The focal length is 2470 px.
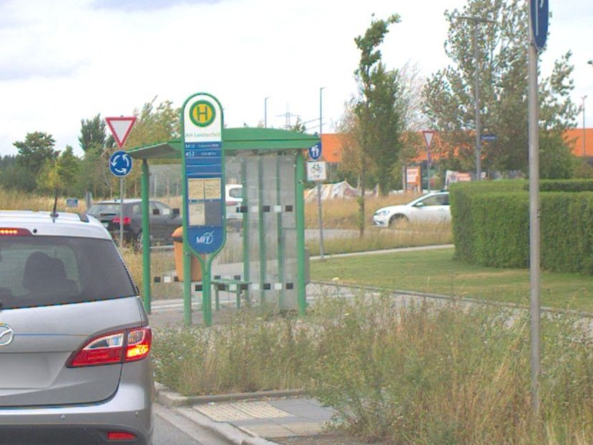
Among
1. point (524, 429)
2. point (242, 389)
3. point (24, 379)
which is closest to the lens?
point (24, 379)

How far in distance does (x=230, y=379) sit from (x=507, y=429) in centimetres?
577

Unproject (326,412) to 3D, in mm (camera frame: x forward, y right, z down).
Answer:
(19143, 232, 1462)

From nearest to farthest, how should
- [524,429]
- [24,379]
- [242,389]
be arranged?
[24,379] → [524,429] → [242,389]

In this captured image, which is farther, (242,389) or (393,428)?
(242,389)

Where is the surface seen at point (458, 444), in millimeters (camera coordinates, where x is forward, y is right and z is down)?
(15357, 1006, 1369)

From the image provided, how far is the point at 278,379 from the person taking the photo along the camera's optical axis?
68.8ft

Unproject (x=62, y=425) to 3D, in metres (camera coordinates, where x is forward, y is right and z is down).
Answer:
(12.59, -1.20, 1.03)

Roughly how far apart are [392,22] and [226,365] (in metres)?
44.7

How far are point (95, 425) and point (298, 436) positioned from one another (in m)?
4.37

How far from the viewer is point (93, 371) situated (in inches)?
499

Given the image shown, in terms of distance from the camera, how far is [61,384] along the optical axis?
1272 cm

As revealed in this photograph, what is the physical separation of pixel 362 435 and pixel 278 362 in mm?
4557

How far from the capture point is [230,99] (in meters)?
31.3

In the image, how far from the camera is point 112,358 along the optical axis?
41.6 feet

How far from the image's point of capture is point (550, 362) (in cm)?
1594

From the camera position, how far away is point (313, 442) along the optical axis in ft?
53.8

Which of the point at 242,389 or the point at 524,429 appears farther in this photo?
the point at 242,389

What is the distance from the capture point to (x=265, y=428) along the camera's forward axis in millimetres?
17560

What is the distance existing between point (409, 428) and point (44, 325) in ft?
13.6

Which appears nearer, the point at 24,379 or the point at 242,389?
the point at 24,379

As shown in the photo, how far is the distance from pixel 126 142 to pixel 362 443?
40500 millimetres

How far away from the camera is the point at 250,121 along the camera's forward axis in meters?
31.4
